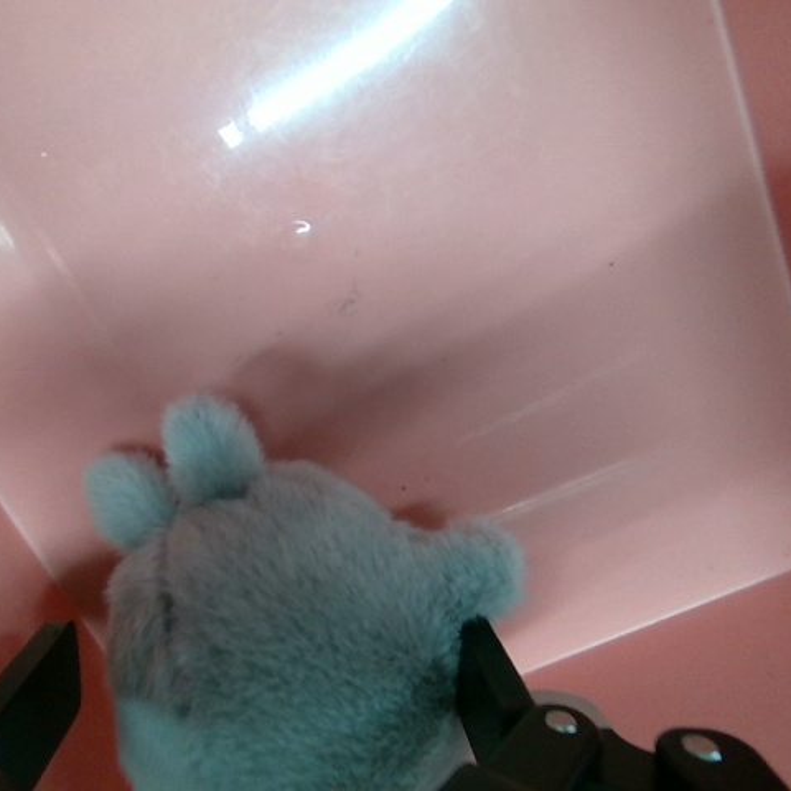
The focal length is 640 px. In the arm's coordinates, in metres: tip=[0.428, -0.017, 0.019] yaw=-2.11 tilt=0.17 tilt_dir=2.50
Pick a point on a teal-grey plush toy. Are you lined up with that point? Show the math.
Teal-grey plush toy: pixel (305, 643)
Where the gripper would land: (266, 630)
Gap right in the picture ≈ 0.011 m
Gap up in the picture ≈ 0.019 m (measured in the arm's xy plane; from this camera angle, the point appears below the landing spot)
Picture right, in the arm's axes = (cos(yaw), sin(yaw)) = (cos(-2.11), sin(-2.11)) = (-0.513, -0.858)
Picture up, in the arm's axes = (-sin(yaw), cos(yaw)) = (0.858, -0.513)
Move = gap right · picture right + gap up · picture up = 0.011 · (-0.513, -0.858) + 0.019 · (0.858, -0.513) = (0.011, -0.019) m
Goal = tip + move = (0.428, -0.017) + (0.011, -0.019) = (0.439, -0.036) m
Distance to move = √(0.011² + (-0.019)²) = 0.022 m
Lined up (within 0.02 m)? 0.022 ≥ 0.02, so no
